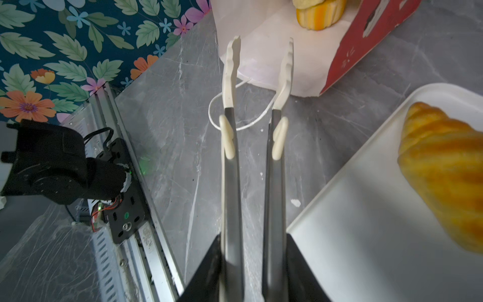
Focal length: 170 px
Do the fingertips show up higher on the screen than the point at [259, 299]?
yes
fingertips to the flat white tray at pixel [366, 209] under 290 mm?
yes
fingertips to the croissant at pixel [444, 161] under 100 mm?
no
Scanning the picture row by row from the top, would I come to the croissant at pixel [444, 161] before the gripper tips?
yes
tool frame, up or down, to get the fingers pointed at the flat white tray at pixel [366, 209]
down
